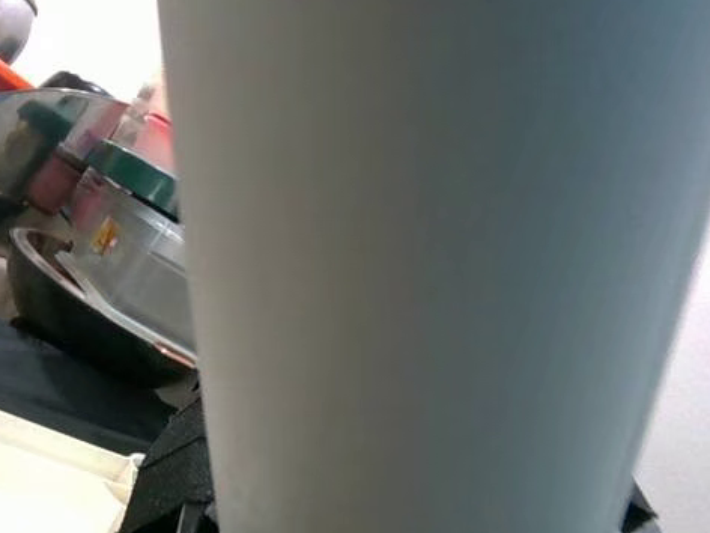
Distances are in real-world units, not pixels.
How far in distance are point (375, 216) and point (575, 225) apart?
0.01 metres

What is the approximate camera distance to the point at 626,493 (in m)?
0.07

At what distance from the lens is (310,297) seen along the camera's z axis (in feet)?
0.16

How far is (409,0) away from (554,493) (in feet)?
0.14

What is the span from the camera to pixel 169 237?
31.33 inches

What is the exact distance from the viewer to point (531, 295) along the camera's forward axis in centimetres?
4.8

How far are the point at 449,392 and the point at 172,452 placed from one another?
0.04 metres

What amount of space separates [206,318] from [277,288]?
0.41 inches

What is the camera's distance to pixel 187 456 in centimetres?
7.6

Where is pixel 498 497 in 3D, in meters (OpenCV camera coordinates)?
(0.013, 0.020, 0.054)

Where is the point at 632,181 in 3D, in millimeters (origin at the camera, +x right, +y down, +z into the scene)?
(20, -6, 46)

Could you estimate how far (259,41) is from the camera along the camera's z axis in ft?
0.15

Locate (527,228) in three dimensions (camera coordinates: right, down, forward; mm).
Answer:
(12, -3, 46)

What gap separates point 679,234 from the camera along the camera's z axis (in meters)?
0.05

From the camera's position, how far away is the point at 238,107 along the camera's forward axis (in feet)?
0.16

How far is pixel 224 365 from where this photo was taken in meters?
0.06

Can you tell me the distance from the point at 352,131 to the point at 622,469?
4.2 centimetres
